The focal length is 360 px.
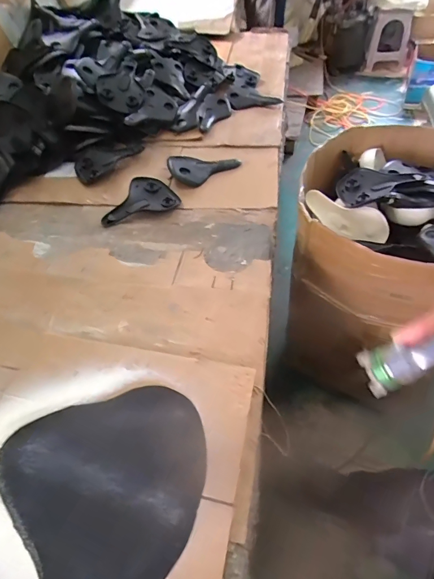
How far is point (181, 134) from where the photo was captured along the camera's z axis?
4.764 feet

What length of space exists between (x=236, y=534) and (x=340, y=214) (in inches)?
33.92

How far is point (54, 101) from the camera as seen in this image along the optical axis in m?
1.355

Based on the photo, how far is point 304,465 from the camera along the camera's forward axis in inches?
52.42

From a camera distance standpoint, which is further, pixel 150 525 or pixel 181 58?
pixel 181 58

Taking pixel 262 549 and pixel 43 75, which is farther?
pixel 43 75

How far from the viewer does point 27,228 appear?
1121mm

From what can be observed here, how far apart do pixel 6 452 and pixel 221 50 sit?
2.297 metres

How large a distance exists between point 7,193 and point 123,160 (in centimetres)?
42.3

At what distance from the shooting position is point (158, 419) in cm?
68.3

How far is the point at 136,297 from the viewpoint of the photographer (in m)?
0.876

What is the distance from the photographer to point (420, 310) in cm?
93.9

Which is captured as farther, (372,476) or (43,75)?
(43,75)

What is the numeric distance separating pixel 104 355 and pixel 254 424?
1.102ft

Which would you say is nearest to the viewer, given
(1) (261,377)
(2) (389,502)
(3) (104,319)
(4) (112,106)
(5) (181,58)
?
(1) (261,377)

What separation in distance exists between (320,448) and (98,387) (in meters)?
0.975

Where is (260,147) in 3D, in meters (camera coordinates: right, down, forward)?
(0.166, -0.546, 1.400)

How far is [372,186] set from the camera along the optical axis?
3.646 feet

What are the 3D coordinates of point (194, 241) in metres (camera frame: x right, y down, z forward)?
(-0.064, -0.137, 1.044)

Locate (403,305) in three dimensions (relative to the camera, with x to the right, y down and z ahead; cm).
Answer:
(48.7, 4.2, 95.1)

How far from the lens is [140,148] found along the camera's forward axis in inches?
54.14

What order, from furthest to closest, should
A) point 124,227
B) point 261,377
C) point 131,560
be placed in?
1. point 124,227
2. point 261,377
3. point 131,560

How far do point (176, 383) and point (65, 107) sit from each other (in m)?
1.193
